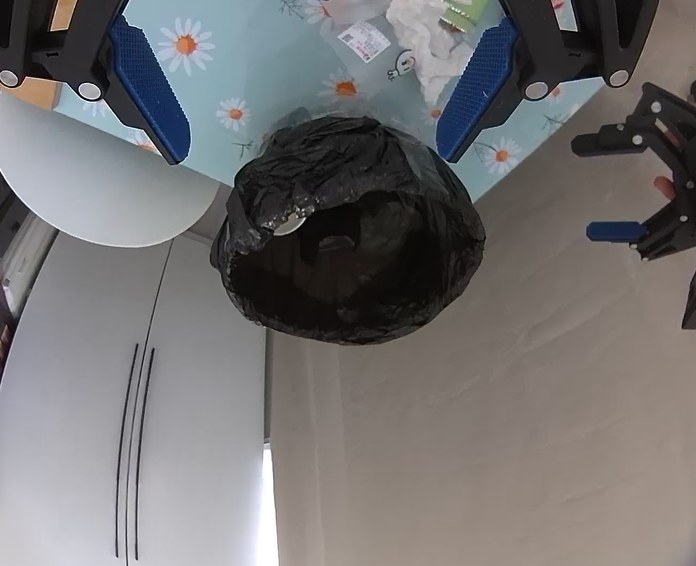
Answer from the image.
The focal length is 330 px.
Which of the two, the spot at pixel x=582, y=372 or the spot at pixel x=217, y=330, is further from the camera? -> spot at pixel x=217, y=330
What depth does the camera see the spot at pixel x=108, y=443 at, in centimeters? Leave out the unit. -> 76.0
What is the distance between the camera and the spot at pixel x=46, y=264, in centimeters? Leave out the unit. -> 84.5
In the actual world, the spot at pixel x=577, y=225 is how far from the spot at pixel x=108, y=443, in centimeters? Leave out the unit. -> 135.7
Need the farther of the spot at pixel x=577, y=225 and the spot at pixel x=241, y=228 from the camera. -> spot at pixel x=577, y=225
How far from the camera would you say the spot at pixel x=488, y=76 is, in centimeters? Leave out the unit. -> 7.0
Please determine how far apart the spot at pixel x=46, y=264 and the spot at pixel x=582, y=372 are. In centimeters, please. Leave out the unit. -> 156.0
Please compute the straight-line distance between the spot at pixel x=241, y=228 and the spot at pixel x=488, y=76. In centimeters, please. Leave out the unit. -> 18.5
